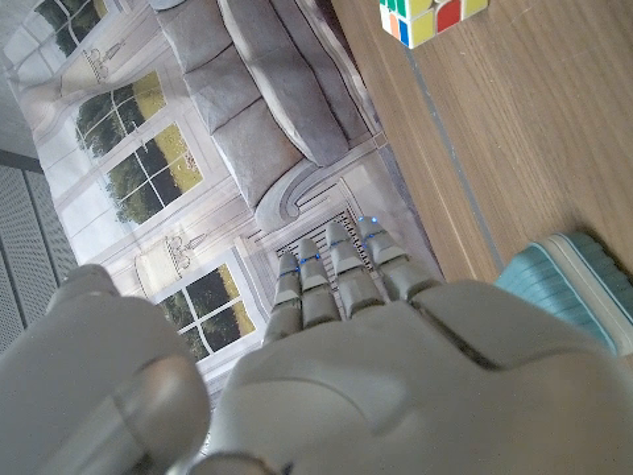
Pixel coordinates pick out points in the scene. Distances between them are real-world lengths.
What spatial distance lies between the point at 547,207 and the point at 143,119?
31.07 inches

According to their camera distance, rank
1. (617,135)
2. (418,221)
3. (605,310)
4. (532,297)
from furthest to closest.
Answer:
(418,221)
(532,297)
(605,310)
(617,135)

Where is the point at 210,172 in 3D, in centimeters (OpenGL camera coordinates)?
(-26.0, 14.5, -68.5)

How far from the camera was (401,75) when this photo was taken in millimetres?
453

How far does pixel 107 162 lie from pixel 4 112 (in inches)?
39.54

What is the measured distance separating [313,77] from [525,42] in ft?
1.72

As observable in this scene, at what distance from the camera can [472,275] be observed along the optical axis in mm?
485

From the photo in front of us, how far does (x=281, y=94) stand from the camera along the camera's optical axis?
669mm

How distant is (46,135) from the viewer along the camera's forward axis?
74.4 centimetres

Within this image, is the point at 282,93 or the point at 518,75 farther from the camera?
the point at 282,93

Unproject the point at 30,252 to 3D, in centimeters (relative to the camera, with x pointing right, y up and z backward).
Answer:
(-135.4, -6.4, -121.0)

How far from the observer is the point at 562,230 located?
261 millimetres

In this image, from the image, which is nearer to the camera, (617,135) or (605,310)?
(617,135)

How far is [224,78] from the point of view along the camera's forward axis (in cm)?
68.9

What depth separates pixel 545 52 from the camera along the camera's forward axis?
0.692ft

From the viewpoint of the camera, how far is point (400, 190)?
66.5cm

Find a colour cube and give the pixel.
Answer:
(431,16)

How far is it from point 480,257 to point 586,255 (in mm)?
215
